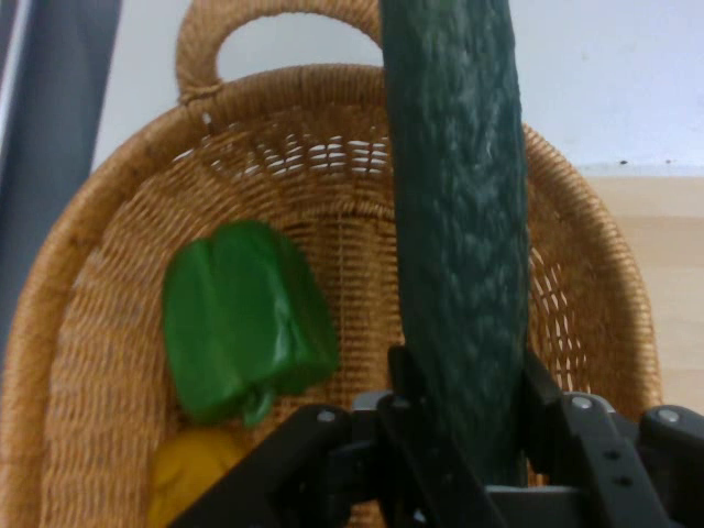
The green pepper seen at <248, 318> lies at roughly 28.1 cm from the camera.
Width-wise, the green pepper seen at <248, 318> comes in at 7.6 cm.
